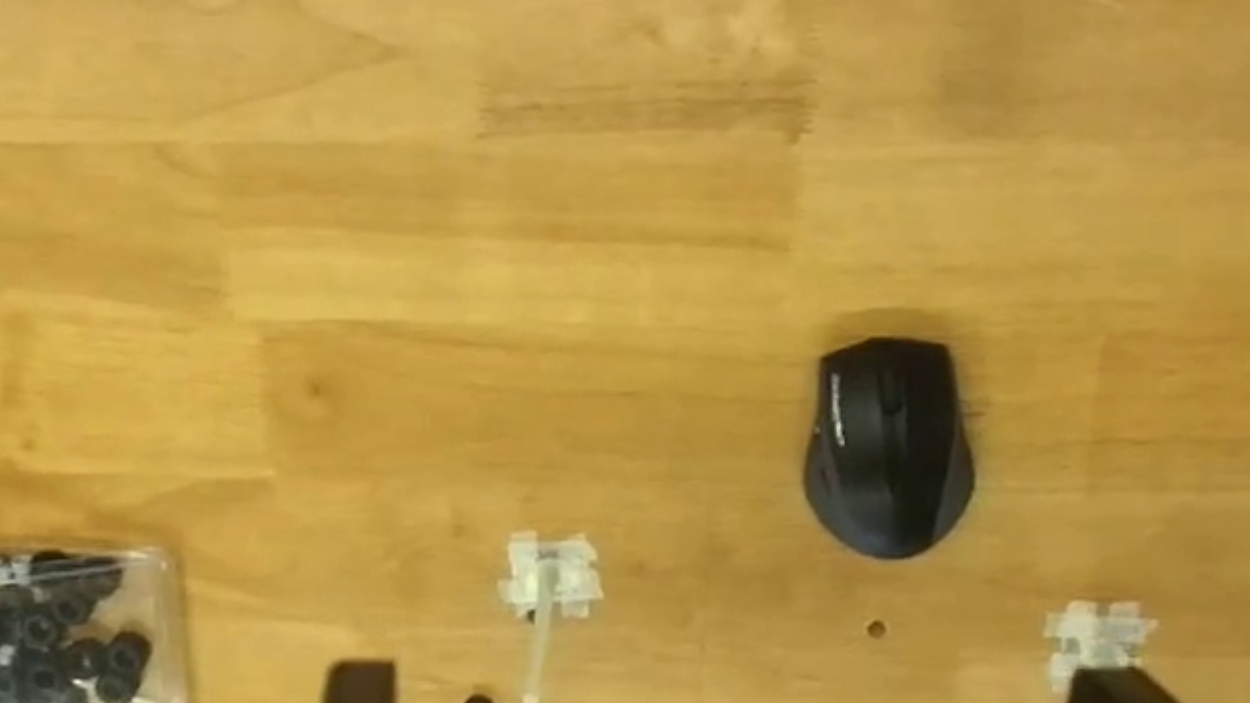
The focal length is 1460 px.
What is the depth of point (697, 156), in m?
0.606
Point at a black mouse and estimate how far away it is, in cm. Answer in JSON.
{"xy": [891, 440], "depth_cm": 62.7}
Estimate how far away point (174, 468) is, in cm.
69.9
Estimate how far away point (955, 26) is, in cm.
57.2
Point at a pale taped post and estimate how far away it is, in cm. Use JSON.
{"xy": [1097, 632], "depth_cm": 67.7}
